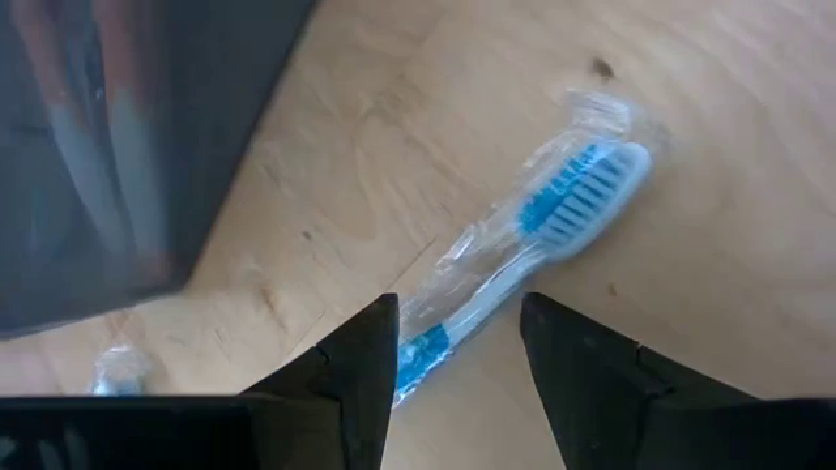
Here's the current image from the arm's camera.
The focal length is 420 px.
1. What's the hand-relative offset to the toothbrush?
22 millimetres to the right / 28 millimetres up / 7 millimetres back
